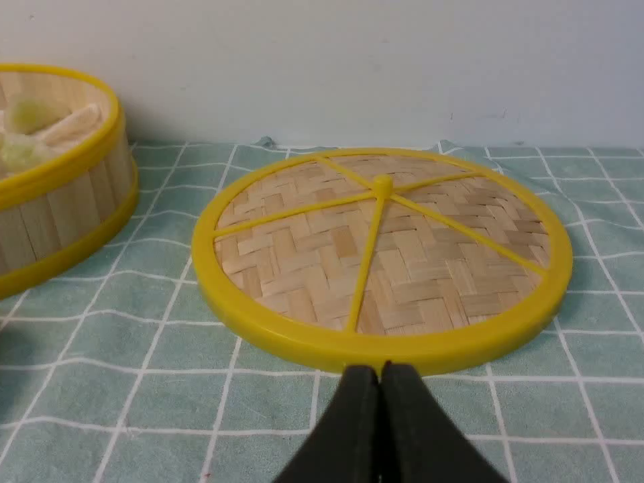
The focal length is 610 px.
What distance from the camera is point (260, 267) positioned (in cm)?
37.9

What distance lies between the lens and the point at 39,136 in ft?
1.715

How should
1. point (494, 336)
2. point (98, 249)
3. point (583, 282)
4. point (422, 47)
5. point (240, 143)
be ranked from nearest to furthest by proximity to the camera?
1. point (494, 336)
2. point (583, 282)
3. point (98, 249)
4. point (422, 47)
5. point (240, 143)

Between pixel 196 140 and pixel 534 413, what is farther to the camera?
pixel 196 140

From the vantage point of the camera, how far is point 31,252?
391 mm

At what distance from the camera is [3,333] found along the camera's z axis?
36.6 centimetres

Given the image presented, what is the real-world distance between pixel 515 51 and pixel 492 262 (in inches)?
9.10

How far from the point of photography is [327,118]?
0.559 metres

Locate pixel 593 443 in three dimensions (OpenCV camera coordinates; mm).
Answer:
(131, 98, 287)

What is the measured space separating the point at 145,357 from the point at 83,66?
1.037 ft

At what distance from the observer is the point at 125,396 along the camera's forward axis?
0.322 m

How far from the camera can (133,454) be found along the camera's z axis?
0.292 metres

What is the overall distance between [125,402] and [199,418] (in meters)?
0.041

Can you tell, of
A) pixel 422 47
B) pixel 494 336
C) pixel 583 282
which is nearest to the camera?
pixel 494 336

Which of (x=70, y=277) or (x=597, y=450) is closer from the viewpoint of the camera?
(x=597, y=450)

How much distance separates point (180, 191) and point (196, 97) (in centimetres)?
10.6

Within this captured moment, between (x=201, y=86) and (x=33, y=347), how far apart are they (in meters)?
0.284

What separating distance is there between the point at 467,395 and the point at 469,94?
0.311 m

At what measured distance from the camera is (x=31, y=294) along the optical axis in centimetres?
39.5

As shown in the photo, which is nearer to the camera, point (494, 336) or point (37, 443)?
point (37, 443)

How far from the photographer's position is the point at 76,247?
1.359 feet

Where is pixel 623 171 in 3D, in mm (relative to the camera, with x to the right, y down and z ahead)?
(261, -61, 515)

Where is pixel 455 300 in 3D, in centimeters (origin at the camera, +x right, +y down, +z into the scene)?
(7.7, 3.4, 34.7)
